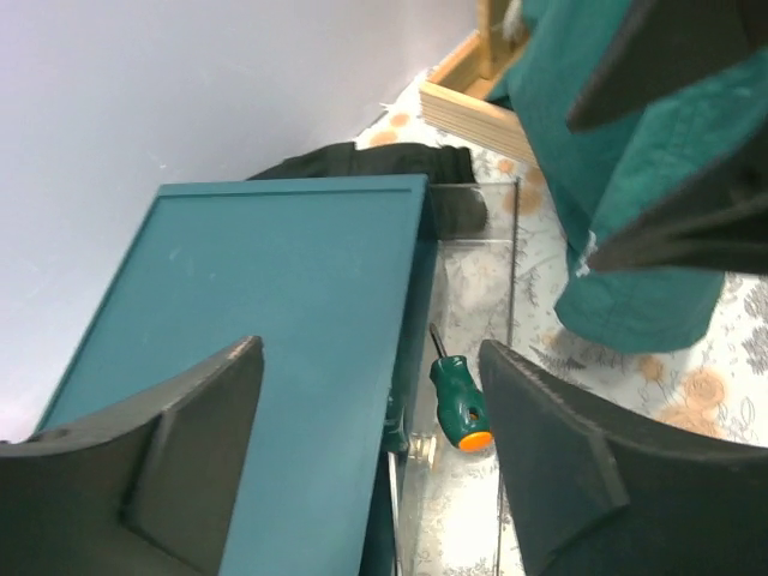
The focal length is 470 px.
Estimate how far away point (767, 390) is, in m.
0.357
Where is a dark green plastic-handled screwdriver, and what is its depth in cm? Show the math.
Location: (462, 414)
Endpoints: (436, 390), (473, 382)
Size in pixels = √((473 − 436)² + (390 − 382)²) = 38 px
Real size ≈ 2.4 cm
Depth = focal length × real size ÷ size in pixels = 470 × 2.4 ÷ 38 = 29.7 cm
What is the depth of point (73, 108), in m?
0.393
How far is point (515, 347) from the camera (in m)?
0.421
